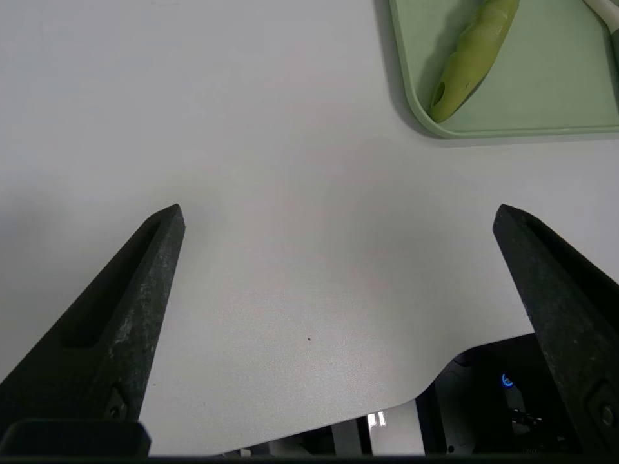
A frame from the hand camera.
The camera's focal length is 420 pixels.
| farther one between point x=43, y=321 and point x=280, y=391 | point x=280, y=391 |
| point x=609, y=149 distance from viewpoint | 34 cm |
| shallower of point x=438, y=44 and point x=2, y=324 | point x=2, y=324 |
